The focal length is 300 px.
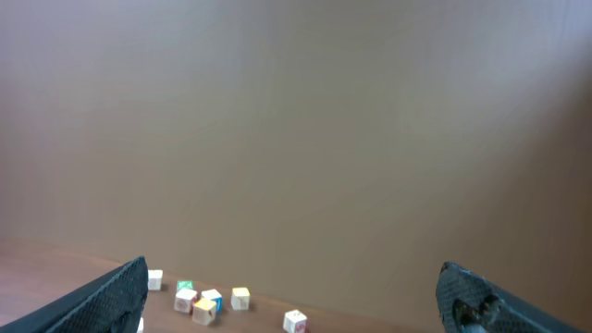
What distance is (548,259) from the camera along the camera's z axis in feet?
1.871

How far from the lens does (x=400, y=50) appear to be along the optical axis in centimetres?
59.4

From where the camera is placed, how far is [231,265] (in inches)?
26.50

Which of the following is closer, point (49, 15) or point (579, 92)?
point (579, 92)

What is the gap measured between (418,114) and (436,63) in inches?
4.08

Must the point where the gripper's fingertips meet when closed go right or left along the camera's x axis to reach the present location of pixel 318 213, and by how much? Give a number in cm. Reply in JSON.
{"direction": "right", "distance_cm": 5.4}

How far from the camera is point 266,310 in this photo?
1.969 ft

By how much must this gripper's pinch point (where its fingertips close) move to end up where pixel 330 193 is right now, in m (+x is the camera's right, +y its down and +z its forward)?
(0.079, 0.024, 0.537)

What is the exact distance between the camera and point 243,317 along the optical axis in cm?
56.3

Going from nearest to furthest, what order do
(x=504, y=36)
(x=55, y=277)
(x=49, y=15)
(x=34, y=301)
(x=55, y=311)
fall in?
(x=55, y=311)
(x=34, y=301)
(x=504, y=36)
(x=55, y=277)
(x=49, y=15)

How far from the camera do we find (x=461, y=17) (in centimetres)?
57.2

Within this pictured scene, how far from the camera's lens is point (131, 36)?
2.248 feet

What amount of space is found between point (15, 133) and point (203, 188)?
0.519 meters

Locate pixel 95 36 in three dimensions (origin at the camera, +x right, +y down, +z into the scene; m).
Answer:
(-0.465, -0.305, 0.700)

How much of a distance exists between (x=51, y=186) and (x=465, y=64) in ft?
3.221

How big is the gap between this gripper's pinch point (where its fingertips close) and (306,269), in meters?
0.584

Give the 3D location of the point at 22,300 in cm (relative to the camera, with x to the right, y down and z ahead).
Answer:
(-47.1, 23.4, 51.8)

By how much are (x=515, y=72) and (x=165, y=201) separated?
0.773 m

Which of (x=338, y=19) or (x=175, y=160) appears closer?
(x=338, y=19)

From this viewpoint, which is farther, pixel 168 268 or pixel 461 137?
pixel 168 268

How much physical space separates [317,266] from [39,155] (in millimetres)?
733

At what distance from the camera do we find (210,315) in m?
0.524

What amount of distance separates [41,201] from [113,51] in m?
0.419

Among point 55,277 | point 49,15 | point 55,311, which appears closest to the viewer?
point 55,311

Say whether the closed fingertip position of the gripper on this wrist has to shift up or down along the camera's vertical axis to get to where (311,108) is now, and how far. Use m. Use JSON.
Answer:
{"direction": "up", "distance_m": 0.154}

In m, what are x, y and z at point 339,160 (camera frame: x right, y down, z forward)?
(0.095, -0.011, 0.625)

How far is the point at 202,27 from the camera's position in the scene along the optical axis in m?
0.658
